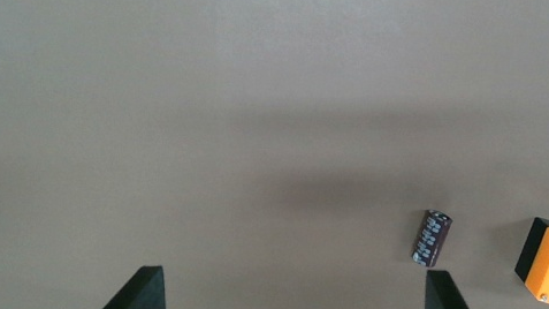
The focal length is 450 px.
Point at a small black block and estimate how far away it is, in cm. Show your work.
Pixel: (434, 239)
Endpoints: (419, 264), (440, 212)
Apparent span = √((440 − 419)² + (264 − 212)²) = 56 px
Physical span ≈ 6.7 cm
Depth = focal length × physical span / apparent span = 450 × 6.7 / 56 = 53.8 cm
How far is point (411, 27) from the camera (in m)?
0.505
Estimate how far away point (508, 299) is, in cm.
56.0
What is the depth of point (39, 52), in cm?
51.4
